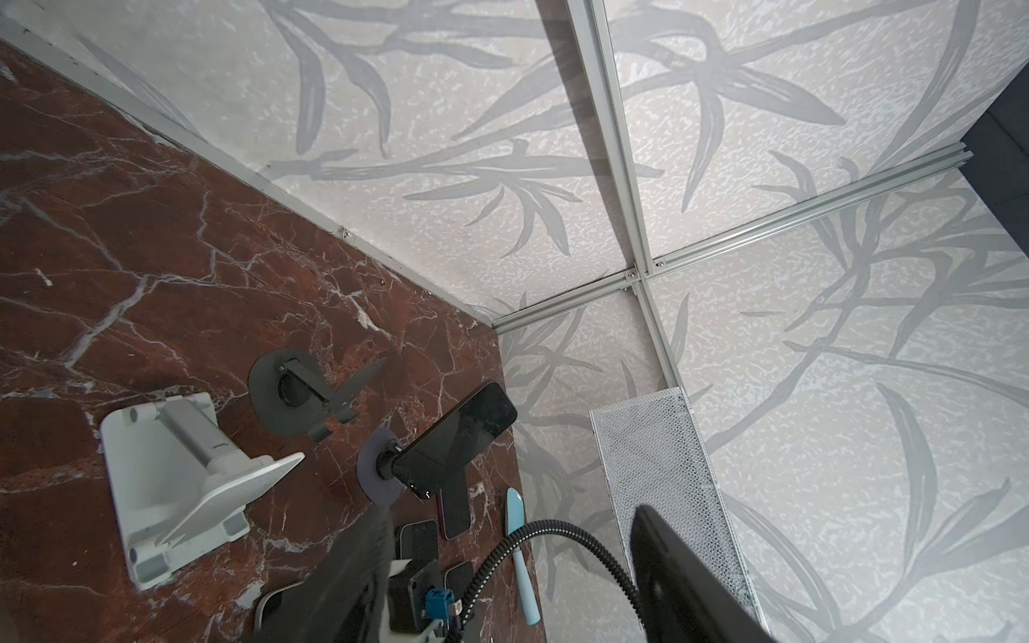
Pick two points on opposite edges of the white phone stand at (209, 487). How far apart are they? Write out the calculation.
Physical size: about 10.8 cm
Opposite edges: (188, 395), (223, 543)
Size in pixels = sqrt((223 - 188)^2 + (543 - 395)^2) = 152 px
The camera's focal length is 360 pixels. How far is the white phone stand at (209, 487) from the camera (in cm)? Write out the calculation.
Distance = focal length * physical size / size in pixels = 360 * 10.8 / 152 = 25.6 cm
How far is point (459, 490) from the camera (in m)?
0.564
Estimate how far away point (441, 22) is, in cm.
33.8
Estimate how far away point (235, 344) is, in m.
0.333
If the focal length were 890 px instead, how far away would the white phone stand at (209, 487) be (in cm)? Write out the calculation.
Distance = focal length * physical size / size in pixels = 890 * 10.8 / 152 = 63.2 cm
